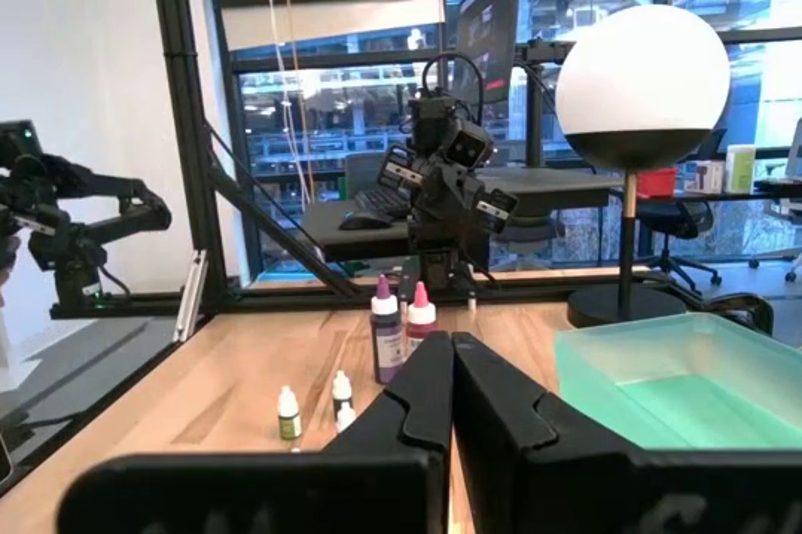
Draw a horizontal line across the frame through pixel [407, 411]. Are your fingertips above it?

Yes.

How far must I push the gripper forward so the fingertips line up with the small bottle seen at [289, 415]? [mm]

Around 261 mm to go.

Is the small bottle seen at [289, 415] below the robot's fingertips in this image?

Yes.

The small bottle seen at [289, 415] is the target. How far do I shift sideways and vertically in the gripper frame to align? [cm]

Move the gripper 11.4 cm left and 21.9 cm down.

